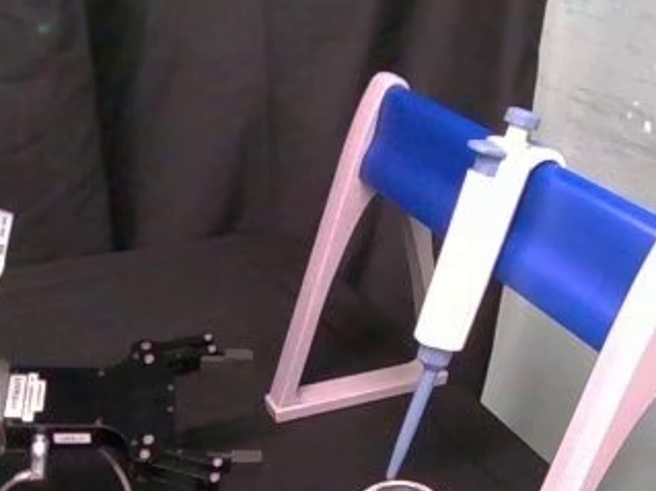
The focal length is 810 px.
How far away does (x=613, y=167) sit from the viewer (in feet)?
2.955

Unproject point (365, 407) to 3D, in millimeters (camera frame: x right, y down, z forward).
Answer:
(31, 139, 680)

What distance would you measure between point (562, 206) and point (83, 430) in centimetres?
29.5

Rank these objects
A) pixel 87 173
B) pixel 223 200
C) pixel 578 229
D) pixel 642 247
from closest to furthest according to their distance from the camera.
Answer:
1. pixel 642 247
2. pixel 578 229
3. pixel 87 173
4. pixel 223 200

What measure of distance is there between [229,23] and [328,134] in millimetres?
168

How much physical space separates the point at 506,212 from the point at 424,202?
91 mm

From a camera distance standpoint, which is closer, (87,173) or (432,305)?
(432,305)

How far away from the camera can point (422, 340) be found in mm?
459

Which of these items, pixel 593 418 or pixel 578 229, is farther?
pixel 578 229

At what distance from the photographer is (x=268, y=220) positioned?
98.6cm

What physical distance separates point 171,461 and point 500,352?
0.741 metres

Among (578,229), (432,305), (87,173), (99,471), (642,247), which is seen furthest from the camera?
(87,173)

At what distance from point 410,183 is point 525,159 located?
0.117 metres

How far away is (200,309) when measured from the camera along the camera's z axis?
0.816 metres

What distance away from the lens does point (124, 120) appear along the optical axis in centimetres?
86.2

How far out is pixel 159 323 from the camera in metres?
0.786

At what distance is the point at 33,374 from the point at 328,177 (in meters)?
0.546

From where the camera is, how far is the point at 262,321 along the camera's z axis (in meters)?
0.802

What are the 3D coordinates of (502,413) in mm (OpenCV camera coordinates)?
(248, 240, 1131)

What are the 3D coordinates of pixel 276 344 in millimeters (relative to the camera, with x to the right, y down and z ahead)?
(-49, 94, 763)

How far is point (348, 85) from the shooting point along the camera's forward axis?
92.0cm

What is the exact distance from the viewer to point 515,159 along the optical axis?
0.426 metres

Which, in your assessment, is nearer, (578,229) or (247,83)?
(578,229)
